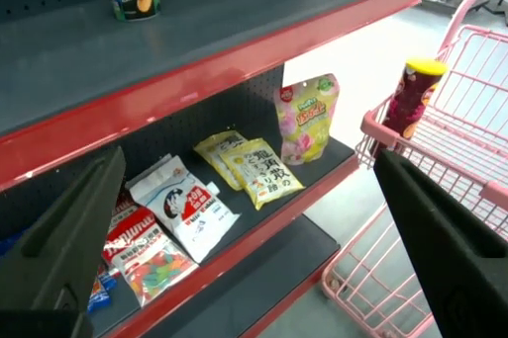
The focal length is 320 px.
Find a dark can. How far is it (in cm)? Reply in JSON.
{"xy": [130, 13], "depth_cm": 41.4}
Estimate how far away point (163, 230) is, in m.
0.65
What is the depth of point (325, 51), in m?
2.30
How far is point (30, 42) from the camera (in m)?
0.39
